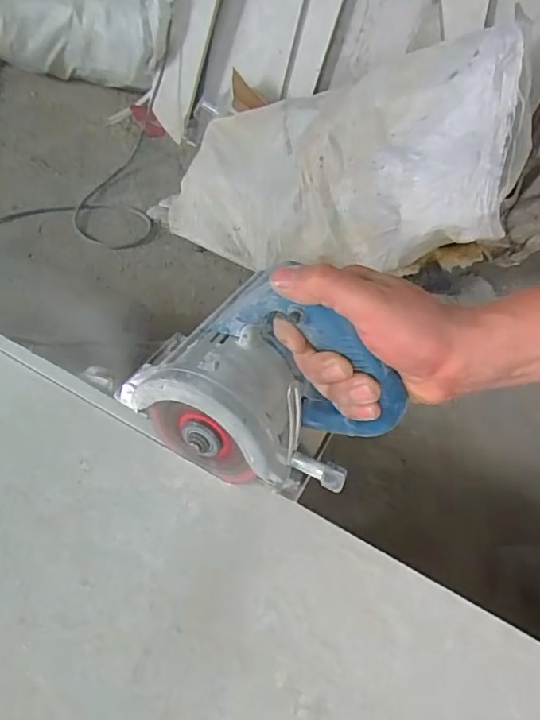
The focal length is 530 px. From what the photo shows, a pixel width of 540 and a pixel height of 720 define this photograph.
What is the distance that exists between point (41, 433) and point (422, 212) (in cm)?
61.3

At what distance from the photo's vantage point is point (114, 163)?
1.143m

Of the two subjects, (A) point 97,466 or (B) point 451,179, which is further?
(B) point 451,179

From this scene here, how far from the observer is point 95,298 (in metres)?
0.902

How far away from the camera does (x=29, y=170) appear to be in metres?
1.090

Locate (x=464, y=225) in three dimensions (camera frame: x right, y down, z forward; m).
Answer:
(0.270, -0.189, 0.743)

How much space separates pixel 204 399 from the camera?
14.34 inches

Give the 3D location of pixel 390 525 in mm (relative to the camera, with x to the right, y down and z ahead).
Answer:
(159, 220, 726)

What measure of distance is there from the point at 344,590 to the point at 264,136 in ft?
2.676

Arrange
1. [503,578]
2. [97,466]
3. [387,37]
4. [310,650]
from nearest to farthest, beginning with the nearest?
[310,650] < [97,466] < [503,578] < [387,37]

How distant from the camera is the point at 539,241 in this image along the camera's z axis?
3.769ft

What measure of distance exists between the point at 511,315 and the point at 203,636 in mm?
289

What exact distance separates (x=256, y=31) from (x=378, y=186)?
1.561ft

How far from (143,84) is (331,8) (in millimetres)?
472

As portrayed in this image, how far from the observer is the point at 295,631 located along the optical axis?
0.377m

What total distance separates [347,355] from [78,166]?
98.6cm

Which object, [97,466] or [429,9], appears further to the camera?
[429,9]

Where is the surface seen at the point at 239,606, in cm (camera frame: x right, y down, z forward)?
(-2.1, 17.2, 38.1)

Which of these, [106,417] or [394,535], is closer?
[106,417]

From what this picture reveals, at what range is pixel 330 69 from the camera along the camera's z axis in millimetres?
1074

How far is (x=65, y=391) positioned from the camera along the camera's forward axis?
46.7 centimetres

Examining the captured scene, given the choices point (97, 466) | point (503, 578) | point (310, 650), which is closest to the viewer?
point (310, 650)

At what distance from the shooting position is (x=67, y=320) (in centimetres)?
88.7
